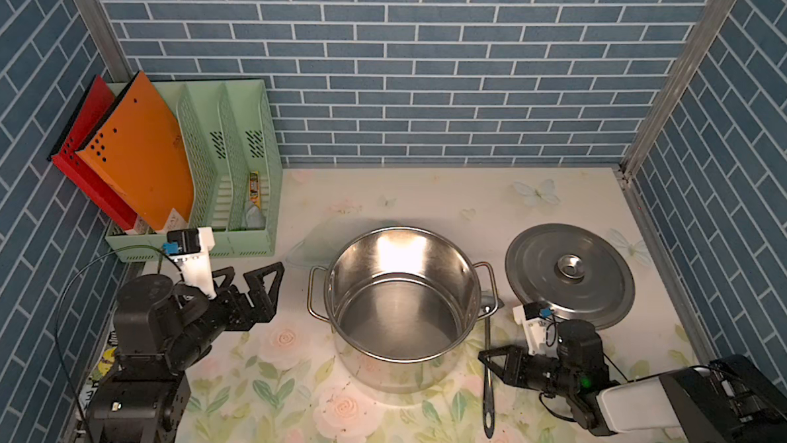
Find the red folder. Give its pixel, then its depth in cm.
(99, 97), 91.7 cm
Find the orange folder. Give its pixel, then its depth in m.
(144, 158), 1.017 m
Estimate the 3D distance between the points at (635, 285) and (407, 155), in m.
0.59
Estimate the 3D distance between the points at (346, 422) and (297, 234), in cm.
42.1
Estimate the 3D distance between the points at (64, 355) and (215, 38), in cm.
66.2
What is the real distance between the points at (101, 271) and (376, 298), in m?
0.56
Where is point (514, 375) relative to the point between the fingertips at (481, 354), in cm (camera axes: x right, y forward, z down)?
3.4, -10.5, 0.2
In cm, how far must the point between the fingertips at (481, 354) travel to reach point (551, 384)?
14.6
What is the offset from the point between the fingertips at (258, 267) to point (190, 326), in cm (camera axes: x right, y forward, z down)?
-4.6, -13.2, 5.3
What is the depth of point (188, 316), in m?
0.58
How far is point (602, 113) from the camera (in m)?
1.15
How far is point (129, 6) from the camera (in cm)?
93.9
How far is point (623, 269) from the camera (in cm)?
104.0
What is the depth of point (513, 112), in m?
1.14
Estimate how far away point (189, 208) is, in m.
1.03
